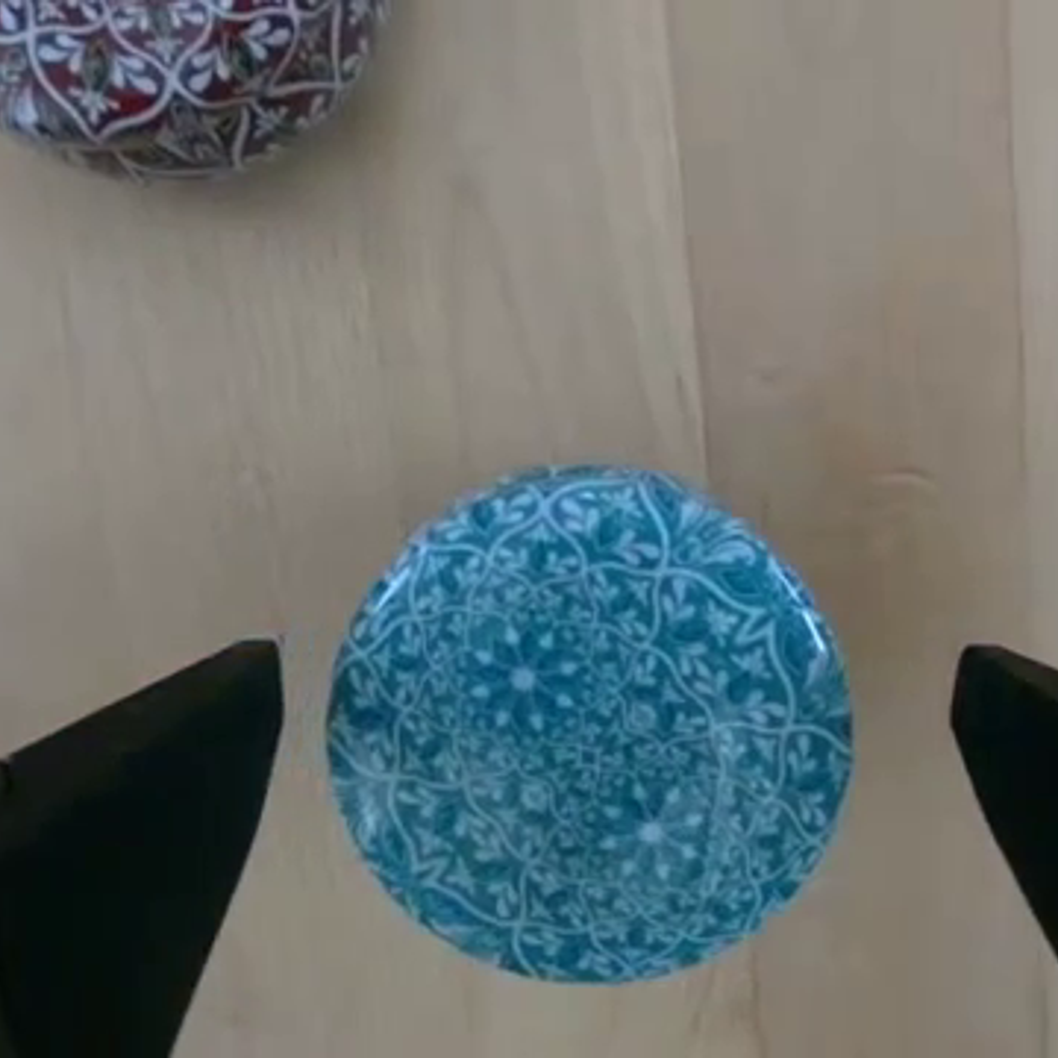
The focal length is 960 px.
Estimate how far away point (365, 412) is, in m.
0.144
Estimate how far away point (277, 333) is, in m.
0.142
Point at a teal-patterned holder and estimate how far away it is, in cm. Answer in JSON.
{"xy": [589, 721], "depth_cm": 10.5}
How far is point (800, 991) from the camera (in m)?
0.156
